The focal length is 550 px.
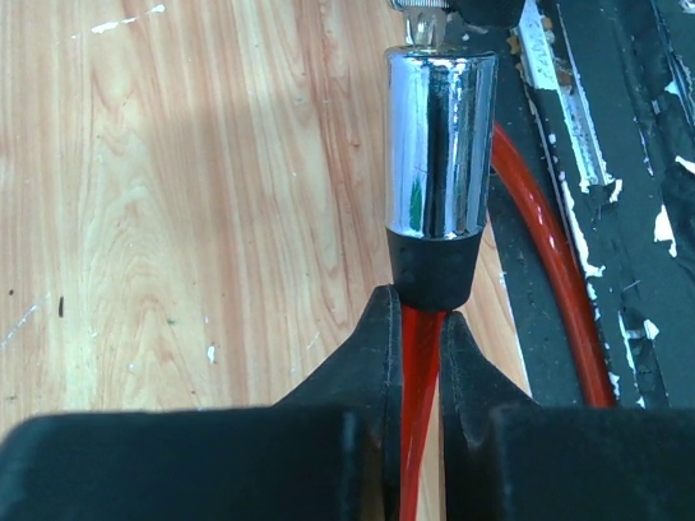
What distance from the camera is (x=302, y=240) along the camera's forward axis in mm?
261

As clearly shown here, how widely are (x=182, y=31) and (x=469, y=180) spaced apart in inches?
9.53

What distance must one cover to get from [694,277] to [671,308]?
0.016 meters

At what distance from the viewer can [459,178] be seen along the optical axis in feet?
0.376

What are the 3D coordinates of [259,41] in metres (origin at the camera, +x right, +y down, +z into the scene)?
(-0.044, -0.112, 0.289)

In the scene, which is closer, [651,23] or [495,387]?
[495,387]

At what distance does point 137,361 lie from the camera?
27.3cm

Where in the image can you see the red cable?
(547, 259)

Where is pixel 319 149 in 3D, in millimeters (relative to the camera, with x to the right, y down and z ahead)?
(-12, -53, 267)

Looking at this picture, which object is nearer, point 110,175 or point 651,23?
point 651,23

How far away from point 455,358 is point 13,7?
354 millimetres

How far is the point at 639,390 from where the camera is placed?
0.207 m

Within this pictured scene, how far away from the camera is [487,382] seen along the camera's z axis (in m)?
0.090

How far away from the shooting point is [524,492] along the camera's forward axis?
0.031 metres

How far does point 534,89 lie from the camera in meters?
0.245

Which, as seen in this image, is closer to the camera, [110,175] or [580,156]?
[580,156]

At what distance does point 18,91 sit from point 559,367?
0.317 metres

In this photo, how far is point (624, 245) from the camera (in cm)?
21.8
